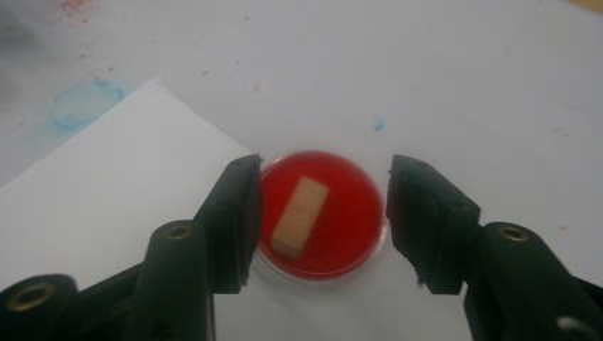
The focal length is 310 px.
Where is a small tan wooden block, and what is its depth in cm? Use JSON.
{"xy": [300, 215], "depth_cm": 14.8}
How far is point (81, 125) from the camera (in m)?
0.210
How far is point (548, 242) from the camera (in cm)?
18.8
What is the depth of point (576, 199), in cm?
20.4
